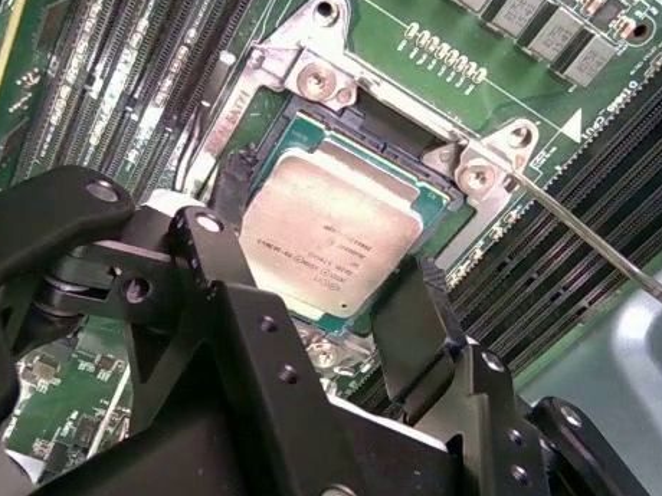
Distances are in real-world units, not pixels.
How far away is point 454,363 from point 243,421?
0.201ft

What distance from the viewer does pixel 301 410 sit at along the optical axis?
7.3 centimetres

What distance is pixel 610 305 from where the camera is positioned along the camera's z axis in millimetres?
174

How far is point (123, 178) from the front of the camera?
0.142 meters

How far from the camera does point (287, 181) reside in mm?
139

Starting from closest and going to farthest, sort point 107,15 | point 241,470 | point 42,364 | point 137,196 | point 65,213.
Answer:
point 241,470 < point 65,213 < point 107,15 < point 137,196 < point 42,364

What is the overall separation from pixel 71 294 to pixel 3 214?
0.020m

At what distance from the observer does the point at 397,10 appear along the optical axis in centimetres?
12.6

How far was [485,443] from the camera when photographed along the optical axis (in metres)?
0.091

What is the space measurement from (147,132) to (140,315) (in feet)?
0.172

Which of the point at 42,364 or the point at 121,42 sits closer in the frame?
the point at 121,42

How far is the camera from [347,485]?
0.216 feet

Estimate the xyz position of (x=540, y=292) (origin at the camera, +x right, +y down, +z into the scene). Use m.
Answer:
(0.060, 0.013, 0.169)

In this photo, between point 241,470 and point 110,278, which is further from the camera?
point 110,278

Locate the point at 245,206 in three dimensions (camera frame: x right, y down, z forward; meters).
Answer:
(-0.021, -0.010, 0.141)

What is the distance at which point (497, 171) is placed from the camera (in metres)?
0.144

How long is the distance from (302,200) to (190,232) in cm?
4.2

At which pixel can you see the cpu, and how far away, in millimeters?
[331,229], 147 millimeters
